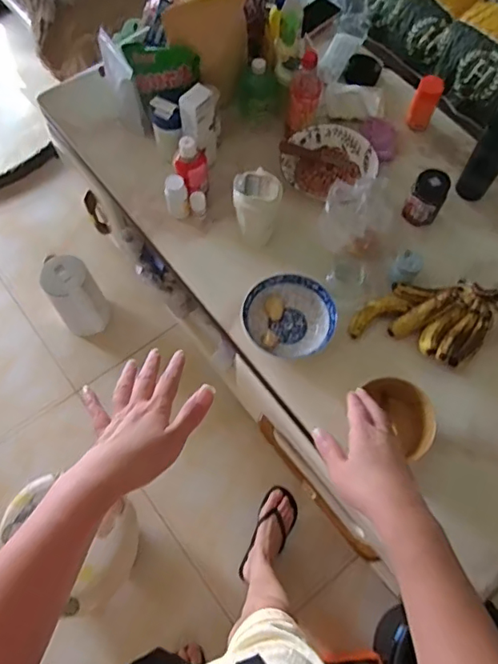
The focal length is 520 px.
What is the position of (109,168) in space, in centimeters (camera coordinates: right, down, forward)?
(-30.2, -35.4, 112.2)

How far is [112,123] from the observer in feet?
3.66

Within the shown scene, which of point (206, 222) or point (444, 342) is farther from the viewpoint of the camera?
point (206, 222)

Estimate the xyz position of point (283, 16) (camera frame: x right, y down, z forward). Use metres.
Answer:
(0.070, -0.632, 1.039)

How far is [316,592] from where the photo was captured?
123.2 cm

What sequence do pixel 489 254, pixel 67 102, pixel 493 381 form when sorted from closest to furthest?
pixel 493 381 → pixel 489 254 → pixel 67 102

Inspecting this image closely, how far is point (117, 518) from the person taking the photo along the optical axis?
1.03 meters

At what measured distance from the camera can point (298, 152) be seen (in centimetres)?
106.1

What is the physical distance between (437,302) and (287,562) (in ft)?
2.52

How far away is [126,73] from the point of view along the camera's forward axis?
1.01 meters

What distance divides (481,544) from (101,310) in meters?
0.99

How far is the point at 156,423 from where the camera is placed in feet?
1.45

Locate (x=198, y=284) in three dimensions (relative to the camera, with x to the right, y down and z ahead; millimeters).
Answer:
(-100, -95, 1037)

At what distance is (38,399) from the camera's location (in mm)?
1376

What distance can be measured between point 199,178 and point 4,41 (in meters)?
1.49

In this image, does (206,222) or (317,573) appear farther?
(317,573)

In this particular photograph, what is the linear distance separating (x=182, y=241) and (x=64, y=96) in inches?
20.23

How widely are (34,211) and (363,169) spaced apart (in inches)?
39.22

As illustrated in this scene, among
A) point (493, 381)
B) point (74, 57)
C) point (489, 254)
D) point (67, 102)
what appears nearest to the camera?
point (493, 381)

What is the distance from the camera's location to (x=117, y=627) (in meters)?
1.21

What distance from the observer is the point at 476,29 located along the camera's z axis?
1.28m

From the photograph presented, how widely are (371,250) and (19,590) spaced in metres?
0.81

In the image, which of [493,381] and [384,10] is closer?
[493,381]
